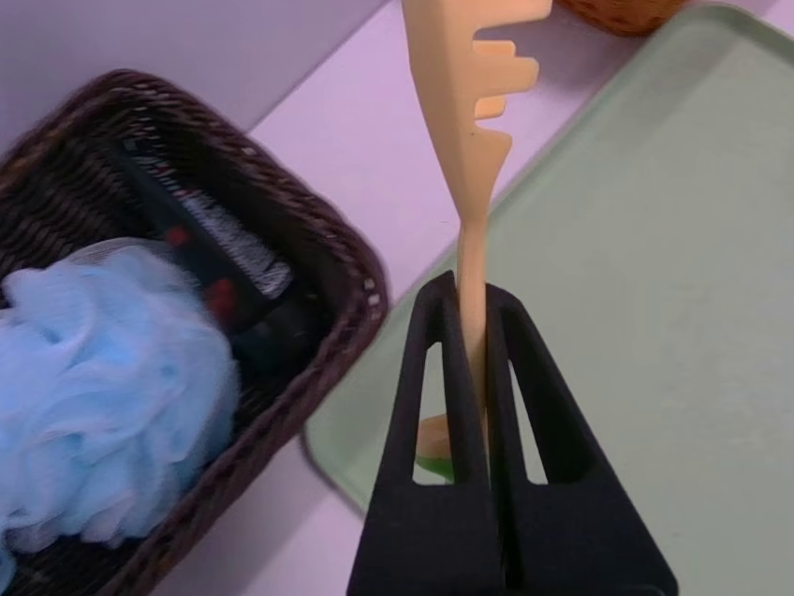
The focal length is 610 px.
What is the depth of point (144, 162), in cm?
32.4
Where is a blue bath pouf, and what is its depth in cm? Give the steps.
Location: (85, 394)
Endpoints: (4, 278), (120, 543)
Size in pixels = √((120 - 4)² + (543 - 278)²) = 289 px
True size ≈ 12.9 cm
Distance from the camera = focal length · true size / size in pixels = 610 · 12.9 / 289 = 27.2 cm
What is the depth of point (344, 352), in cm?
25.5
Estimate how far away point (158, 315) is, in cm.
27.3
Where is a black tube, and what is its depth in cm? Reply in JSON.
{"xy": [215, 253], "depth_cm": 28.7}
